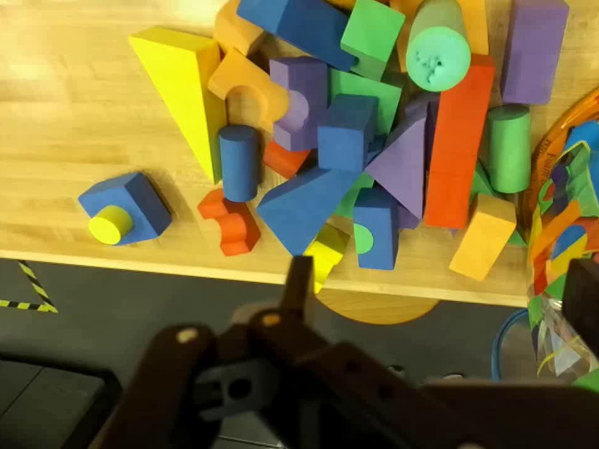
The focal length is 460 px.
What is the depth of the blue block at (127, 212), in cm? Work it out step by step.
Real span: about 8.2 cm
Edges: (106, 180), (146, 239)
Apparent span = sqrt((146 - 106)^2 + (239 - 180)^2) = 71 px
Distance = focal length * real span / apparent span = 460 * 8.2 / 71 = 53.1 cm
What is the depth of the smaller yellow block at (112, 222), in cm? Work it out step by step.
Real span: about 4.9 cm
Edges: (96, 238), (125, 210)
Apparent span = sqrt((125 - 96)^2 + (238 - 210)^2) = 40 px
Distance = focal length * real span / apparent span = 460 * 4.9 / 40 = 56.4 cm
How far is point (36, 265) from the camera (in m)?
2.29
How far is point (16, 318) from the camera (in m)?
2.63
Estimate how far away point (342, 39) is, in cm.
37.4
